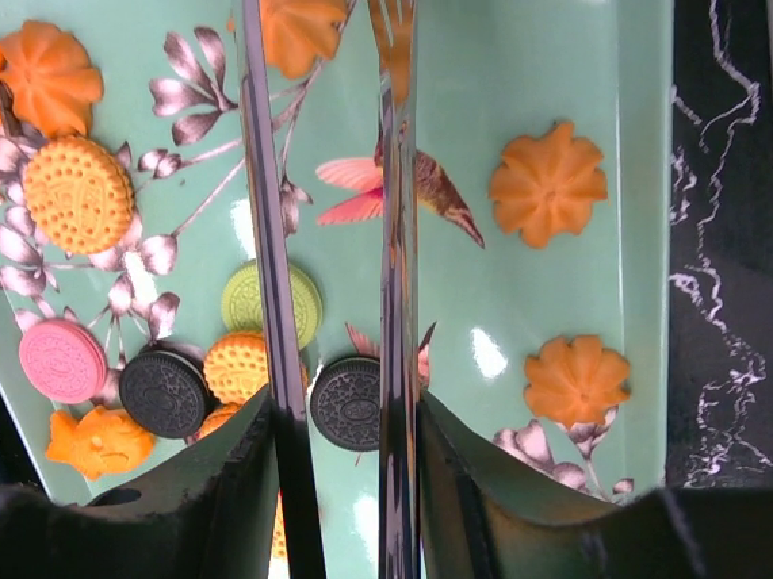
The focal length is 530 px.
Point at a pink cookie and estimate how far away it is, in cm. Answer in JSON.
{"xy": [64, 361], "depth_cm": 26.3}
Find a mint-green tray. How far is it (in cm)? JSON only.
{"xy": [508, 66], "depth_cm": 18.9}
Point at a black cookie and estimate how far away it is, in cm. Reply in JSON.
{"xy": [345, 395], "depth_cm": 23.5}
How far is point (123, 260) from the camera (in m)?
0.24
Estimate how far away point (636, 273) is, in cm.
20.3
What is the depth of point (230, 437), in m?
0.10
